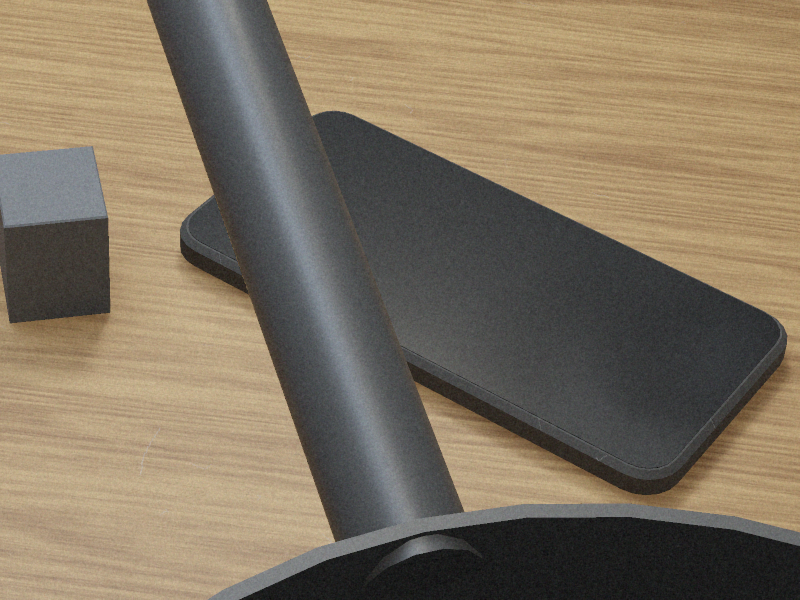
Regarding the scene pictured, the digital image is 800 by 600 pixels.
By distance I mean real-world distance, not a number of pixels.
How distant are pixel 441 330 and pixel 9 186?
0.350 feet

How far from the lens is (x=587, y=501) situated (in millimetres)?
565

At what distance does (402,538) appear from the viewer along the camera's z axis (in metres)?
0.40

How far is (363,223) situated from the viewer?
24.39 inches

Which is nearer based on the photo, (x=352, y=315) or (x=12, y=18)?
(x=352, y=315)

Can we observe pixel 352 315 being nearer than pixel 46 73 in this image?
Yes

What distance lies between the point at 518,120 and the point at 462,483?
0.444 ft

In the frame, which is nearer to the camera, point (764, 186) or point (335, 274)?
point (335, 274)

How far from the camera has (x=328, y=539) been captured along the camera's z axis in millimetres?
552

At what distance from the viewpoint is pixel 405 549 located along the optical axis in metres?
0.40

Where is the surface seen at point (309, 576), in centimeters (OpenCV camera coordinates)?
(-1.4, 4.3, 39.4)

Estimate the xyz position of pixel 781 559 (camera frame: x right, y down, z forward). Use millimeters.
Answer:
(62, 42, 405)

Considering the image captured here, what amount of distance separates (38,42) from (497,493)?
0.20 metres

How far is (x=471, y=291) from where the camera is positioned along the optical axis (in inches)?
23.74

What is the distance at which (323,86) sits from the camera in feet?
2.21

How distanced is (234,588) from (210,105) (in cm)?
10.5

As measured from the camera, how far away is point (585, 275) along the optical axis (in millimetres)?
610

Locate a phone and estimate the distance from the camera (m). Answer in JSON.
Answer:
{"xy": [535, 312], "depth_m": 0.599}
